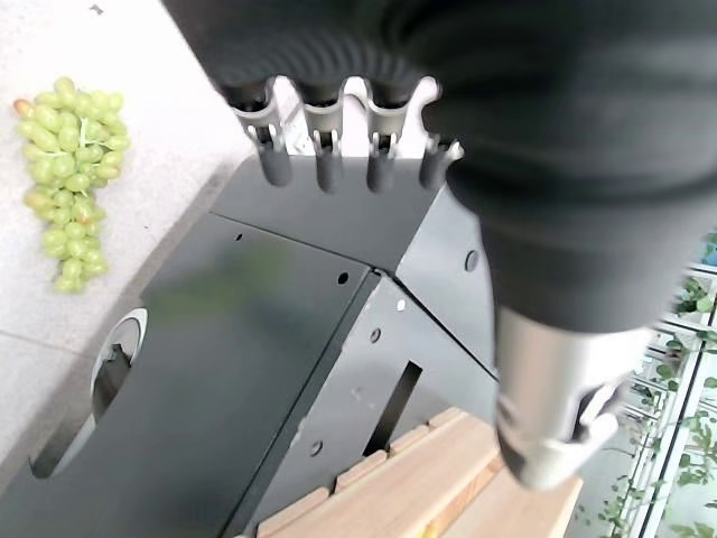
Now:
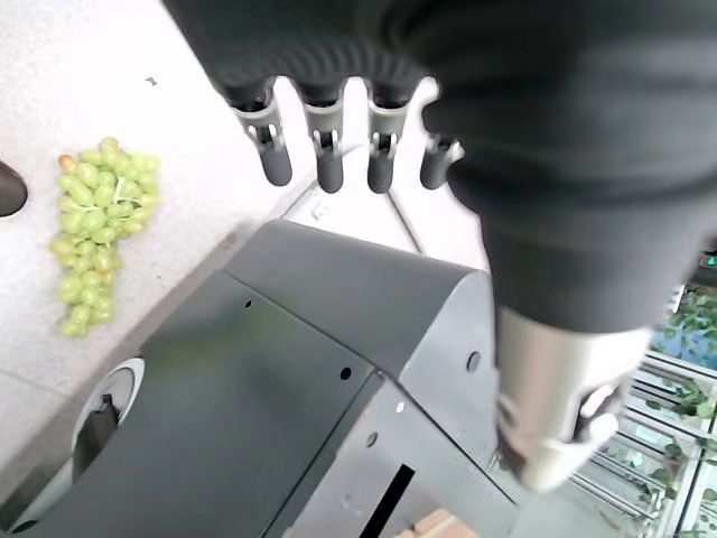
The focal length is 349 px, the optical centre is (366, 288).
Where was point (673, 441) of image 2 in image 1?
[674, 337]
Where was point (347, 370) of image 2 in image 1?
[344, 275]
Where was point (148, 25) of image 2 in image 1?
out of view
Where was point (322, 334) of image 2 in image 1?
[315, 249]
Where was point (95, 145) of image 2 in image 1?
[50, 86]
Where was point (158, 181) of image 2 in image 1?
[125, 122]
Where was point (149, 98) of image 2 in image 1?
[96, 28]
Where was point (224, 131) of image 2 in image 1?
[185, 61]
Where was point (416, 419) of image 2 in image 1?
[417, 317]
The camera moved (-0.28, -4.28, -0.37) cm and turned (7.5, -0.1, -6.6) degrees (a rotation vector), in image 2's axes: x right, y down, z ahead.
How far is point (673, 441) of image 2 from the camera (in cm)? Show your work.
Match in image 1: (674, 337)
Lens distortion: small
Corrected for the turn = (674, 337) rotated by (-7.5, 0.1, 6.6) degrees = (675, 422)
Shift in y = 422 − 441 = -19 px
Pixels from centre = 422 − 288 = 134 px
Depth = (focal length × move down − pixels from centre × move ahead) / shift = (349 × (-4.28) − 134 × (-0.37)) / (-19) = (-1493.72 − (-49.58)) / (-19) = -1444.14 / (-19) = 76.0 cm
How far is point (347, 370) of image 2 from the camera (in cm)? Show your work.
Match in image 1: (344, 275)
Lens distortion: small
Corrected for the turn = (344, 275) rotated by (-7.5, 0.1, 6.6) degrees = (344, 318)
Shift in y = 318 − 370 = -52 px
Pixels from centre = 318 − 288 = 30 px
Depth = (focal length × move down − pixels from centre × move ahead) / shift = (349 × (-4.28) − 30 × (-0.37)) / (-52) = (-1493.72 − (-11.1)) / (-52) = -1482.62 / (-52) = 28.5 cm
